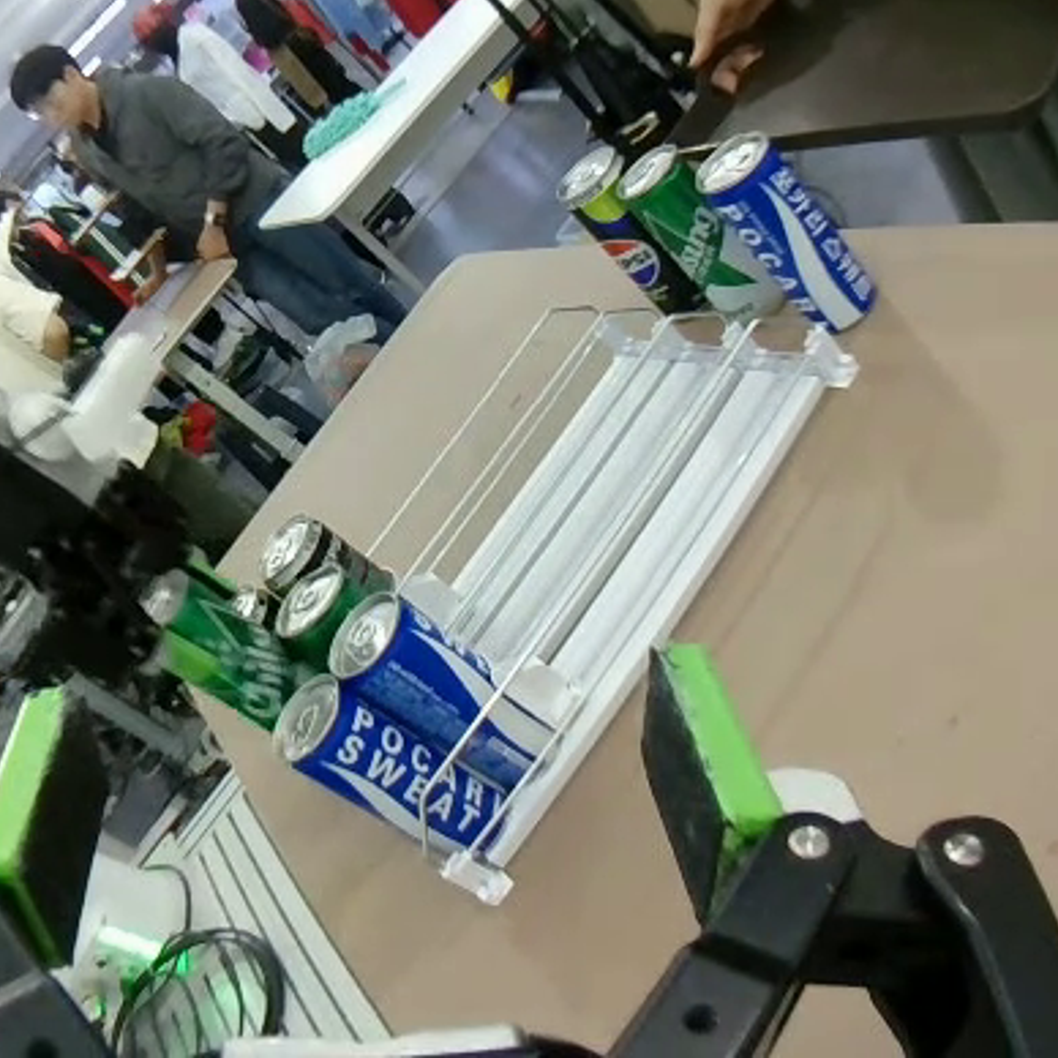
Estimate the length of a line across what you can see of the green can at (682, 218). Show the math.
Physical size ≈ 13.2 cm
Opposite edges: (638, 159), (755, 314)
Size in the image = √((755 − 638)² + (314 − 159)²) = 194 px
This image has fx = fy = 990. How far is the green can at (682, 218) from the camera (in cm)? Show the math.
Distance = focal length × physical size / size in the image = 990 × 13.2 / 194 = 67.4 cm
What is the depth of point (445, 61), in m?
2.135
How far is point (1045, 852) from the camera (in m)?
0.297
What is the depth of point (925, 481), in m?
0.460
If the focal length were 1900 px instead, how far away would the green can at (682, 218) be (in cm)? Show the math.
Distance = focal length × physical size / size in the image = 1900 × 13.2 / 194 = 129.3 cm
